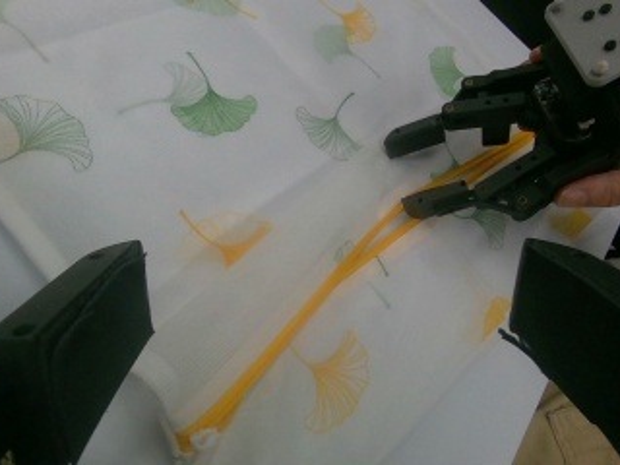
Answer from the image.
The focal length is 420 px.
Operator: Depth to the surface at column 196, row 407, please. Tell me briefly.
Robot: Close to 18.6 centimeters.
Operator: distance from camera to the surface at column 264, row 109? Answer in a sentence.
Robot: The depth is 27.2 centimeters.
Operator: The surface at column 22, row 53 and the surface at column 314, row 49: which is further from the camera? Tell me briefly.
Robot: The surface at column 314, row 49.
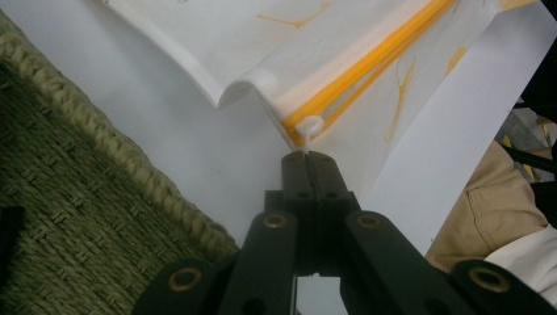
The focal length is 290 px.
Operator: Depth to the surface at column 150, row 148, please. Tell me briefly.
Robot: Close to 18.7 centimeters.
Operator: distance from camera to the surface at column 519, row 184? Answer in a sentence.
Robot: The depth is 41.3 centimeters.
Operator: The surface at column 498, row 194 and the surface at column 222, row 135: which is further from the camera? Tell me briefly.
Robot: The surface at column 498, row 194.
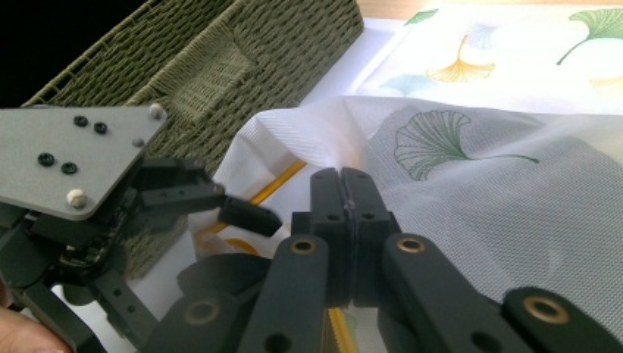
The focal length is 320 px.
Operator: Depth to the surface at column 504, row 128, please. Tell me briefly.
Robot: Close to 20.2 centimeters.
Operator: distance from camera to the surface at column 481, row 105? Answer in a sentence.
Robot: The depth is 24.9 centimeters.
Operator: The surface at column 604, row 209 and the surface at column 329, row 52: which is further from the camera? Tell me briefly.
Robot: The surface at column 329, row 52.
